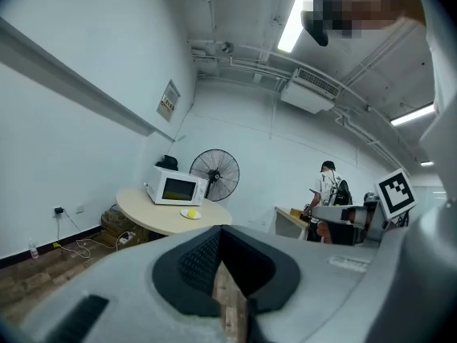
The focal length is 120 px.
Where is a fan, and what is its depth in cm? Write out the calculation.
Pixel: (215, 165)
Endpoints: (204, 152), (230, 194)
Size in pixels = √((230 - 204)² + (194 - 152)²) = 49 px
True size ≈ 74.5 cm
Distance = focal length × true size / size in pixels = 120 × 74.5 / 49 = 182.4 cm
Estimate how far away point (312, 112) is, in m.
2.100
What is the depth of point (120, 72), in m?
0.750
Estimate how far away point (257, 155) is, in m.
2.275
